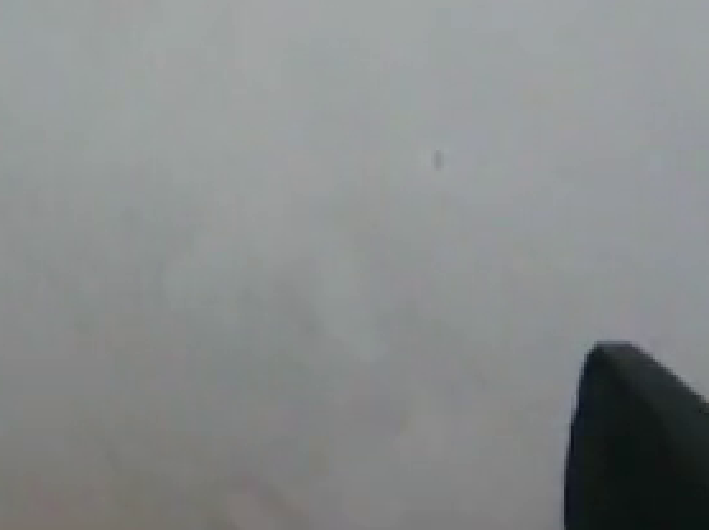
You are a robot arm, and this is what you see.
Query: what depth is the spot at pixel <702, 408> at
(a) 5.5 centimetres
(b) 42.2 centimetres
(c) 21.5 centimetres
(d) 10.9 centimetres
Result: (d) 10.9 centimetres
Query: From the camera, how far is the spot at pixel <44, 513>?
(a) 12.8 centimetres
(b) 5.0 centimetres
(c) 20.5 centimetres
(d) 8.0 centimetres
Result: (c) 20.5 centimetres
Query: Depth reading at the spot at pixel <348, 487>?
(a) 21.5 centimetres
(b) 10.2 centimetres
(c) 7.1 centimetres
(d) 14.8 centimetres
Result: (a) 21.5 centimetres
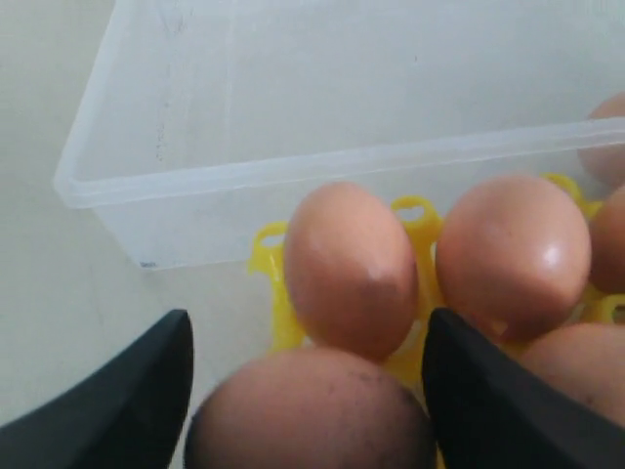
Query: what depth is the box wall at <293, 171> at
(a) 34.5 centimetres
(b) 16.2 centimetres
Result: (b) 16.2 centimetres
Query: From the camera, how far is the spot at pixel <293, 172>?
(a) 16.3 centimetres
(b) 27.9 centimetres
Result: (a) 16.3 centimetres
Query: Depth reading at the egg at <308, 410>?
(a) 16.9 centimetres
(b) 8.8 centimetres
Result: (b) 8.8 centimetres
